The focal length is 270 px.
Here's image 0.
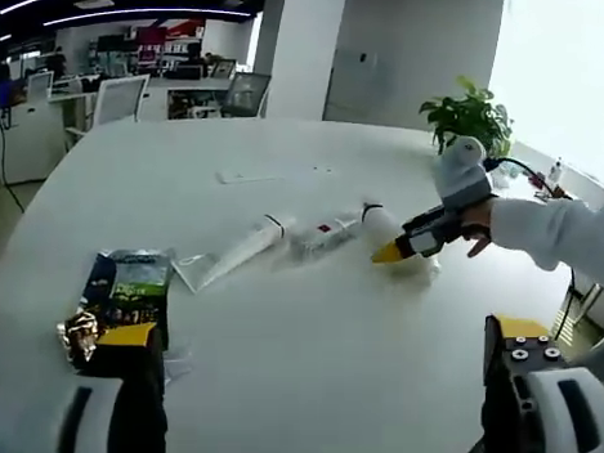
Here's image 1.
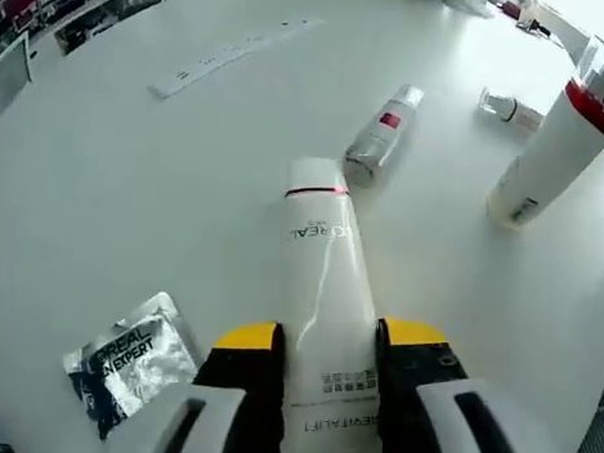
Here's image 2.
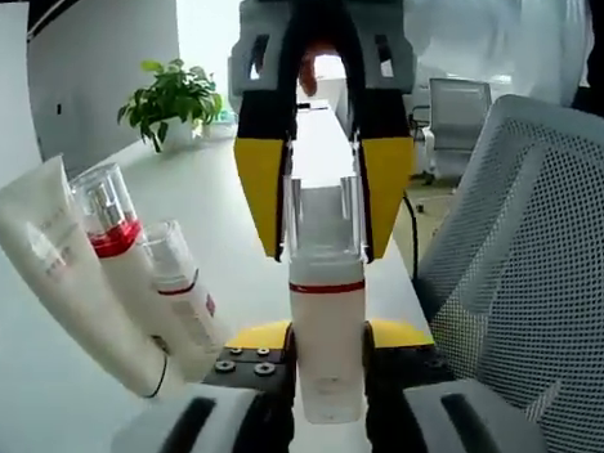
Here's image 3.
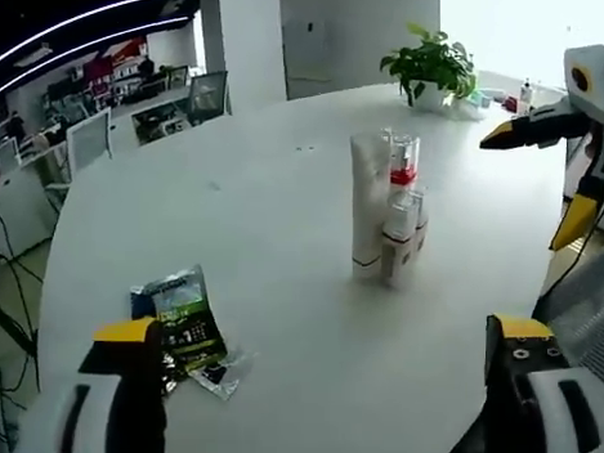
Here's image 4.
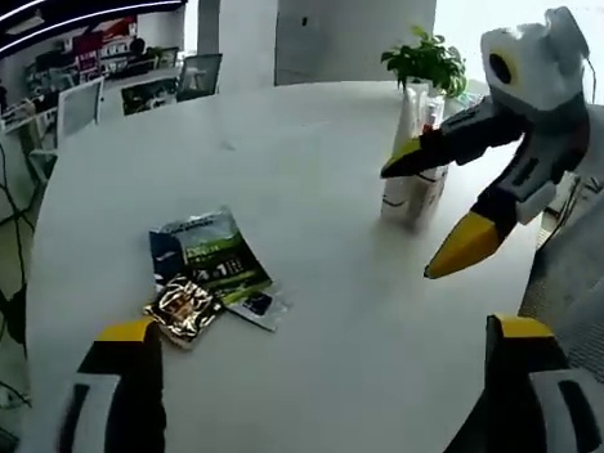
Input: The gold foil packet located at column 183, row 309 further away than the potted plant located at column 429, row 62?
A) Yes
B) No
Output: B) No
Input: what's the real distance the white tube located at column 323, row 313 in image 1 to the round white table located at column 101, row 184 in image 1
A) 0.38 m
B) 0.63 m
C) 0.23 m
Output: C) 0.23 m
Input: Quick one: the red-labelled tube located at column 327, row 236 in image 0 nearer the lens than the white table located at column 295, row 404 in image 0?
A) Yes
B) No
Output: B) No
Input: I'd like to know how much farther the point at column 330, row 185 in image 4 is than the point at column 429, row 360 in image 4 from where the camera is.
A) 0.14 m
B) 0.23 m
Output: B) 0.23 m
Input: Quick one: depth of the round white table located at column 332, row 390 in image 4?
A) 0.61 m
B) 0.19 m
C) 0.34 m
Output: B) 0.19 m
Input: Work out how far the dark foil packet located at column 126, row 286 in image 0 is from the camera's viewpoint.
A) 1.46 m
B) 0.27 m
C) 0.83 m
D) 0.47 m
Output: B) 0.27 m
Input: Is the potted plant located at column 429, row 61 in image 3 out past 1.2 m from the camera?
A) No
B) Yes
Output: A) No
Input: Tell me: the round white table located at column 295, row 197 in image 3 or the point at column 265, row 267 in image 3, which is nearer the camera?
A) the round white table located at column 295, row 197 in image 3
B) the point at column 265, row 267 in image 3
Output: B) the point at column 265, row 267 in image 3
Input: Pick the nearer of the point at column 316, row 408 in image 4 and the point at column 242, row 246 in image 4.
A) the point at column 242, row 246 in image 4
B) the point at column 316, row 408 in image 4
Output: B) the point at column 316, row 408 in image 4
